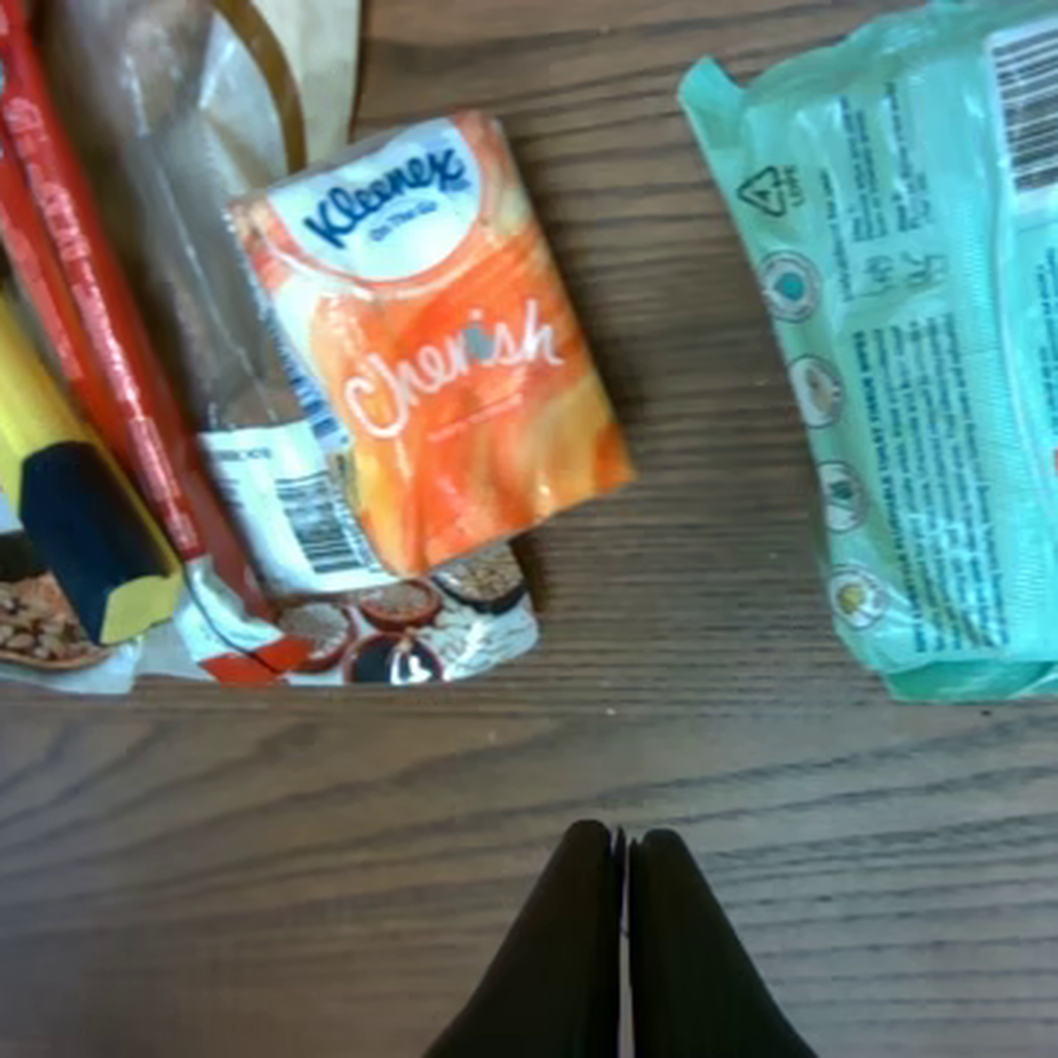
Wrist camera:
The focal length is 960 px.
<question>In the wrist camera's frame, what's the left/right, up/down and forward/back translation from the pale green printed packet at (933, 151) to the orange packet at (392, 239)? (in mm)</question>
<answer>left by 92 mm, then down by 12 mm, then forward by 8 mm</answer>
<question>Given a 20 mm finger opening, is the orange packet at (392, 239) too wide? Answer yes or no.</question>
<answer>yes</answer>
